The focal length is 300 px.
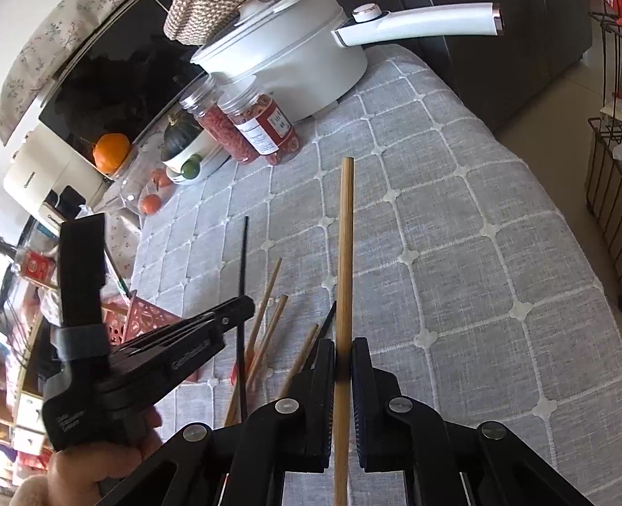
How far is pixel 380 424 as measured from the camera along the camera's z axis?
6.6 cm

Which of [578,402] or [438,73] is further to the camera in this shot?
[438,73]

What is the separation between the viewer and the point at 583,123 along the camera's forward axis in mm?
462

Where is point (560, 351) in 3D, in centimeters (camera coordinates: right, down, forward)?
(15.8, 6.2, 13.4)

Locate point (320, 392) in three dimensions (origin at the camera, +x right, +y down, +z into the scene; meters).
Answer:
(0.002, 0.040, 0.080)

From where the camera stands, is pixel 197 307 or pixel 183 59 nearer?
pixel 197 307

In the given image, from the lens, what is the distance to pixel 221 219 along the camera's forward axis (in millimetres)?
405

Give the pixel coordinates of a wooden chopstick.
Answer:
(345, 240)

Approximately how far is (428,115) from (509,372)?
27.6cm

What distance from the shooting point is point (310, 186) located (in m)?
0.34

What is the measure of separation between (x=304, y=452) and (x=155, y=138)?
66.0 cm

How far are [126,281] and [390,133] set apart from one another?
0.72 metres

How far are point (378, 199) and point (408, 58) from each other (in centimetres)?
28.2

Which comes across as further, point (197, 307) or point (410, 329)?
point (197, 307)

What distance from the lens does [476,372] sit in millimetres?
163

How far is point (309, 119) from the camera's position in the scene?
40.8 cm

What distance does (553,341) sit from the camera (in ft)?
0.46

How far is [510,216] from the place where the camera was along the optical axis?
19.8cm
